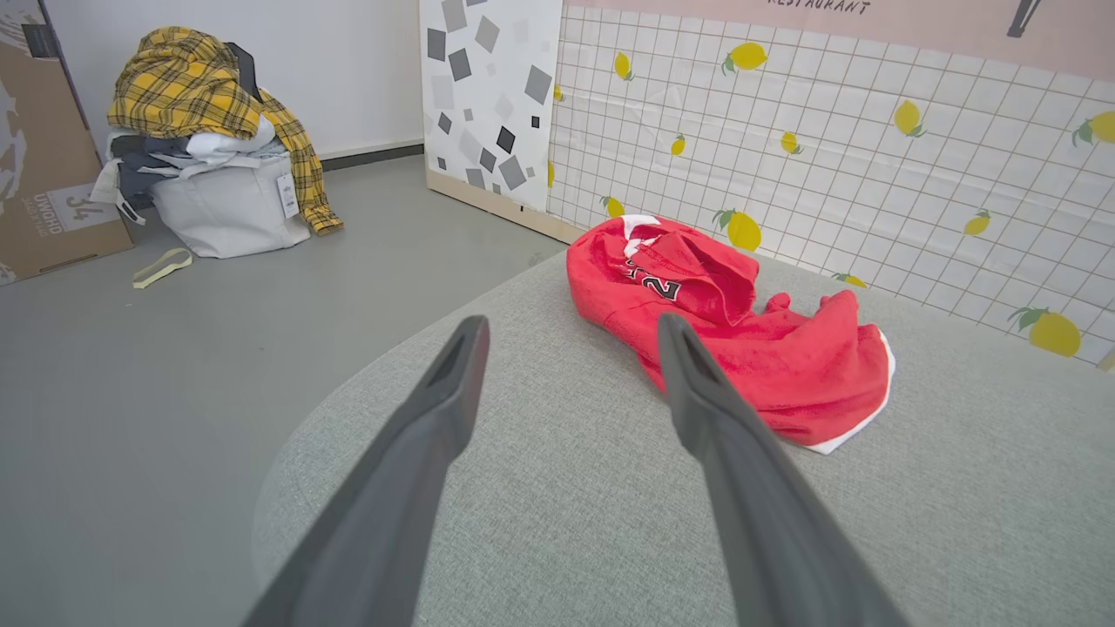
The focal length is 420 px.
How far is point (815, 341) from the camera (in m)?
0.287
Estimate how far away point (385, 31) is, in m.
1.626
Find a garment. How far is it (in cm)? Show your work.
Location: (807, 367)
Edge pixels: (567, 265), (887, 393)
Span in the image = √((887 − 567)² + (393 − 265)²) = 345 px
Physical span ≈ 24.0 cm
Depth = focal length × physical span / span in the image = 420 × 24.0 / 345 = 29.2 cm
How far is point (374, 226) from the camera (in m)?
1.327
